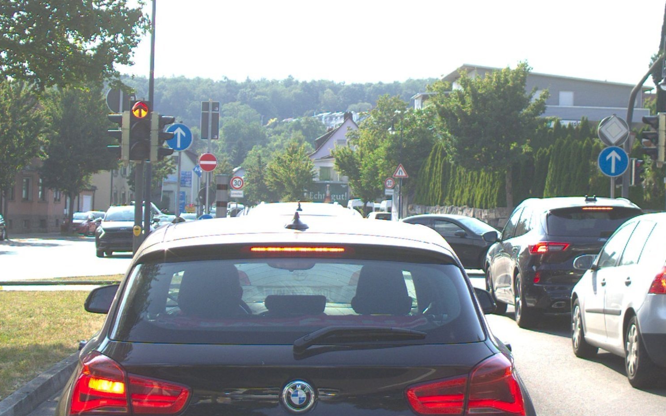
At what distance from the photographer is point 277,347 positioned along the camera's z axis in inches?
195

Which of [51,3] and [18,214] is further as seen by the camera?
[18,214]

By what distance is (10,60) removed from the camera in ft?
52.2

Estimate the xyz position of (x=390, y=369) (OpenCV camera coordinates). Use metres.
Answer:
(0.19, 0.52, 4.93)

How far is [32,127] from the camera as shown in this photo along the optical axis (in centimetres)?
7648

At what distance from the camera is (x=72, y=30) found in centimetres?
1627

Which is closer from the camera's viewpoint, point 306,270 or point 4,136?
point 306,270

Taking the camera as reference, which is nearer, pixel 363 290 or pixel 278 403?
pixel 278 403

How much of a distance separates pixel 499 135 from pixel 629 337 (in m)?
48.4

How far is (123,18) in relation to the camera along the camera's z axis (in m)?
16.6

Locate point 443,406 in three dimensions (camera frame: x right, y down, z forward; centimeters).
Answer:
(36, 64, 493)

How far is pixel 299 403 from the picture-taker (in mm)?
4909

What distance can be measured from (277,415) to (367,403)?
0.96 feet

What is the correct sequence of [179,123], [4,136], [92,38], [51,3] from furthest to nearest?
[4,136] → [179,123] → [92,38] → [51,3]

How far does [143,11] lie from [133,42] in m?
0.85

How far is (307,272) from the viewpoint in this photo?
5.10m

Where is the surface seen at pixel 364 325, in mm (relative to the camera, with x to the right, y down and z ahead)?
(107, 393, 5138)

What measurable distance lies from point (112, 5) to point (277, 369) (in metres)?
12.4

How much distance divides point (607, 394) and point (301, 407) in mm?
7858

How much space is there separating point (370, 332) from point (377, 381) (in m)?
0.49

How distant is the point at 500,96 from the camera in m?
61.5

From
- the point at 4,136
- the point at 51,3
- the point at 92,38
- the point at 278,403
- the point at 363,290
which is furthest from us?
the point at 4,136

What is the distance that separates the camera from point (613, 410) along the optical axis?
1138 centimetres
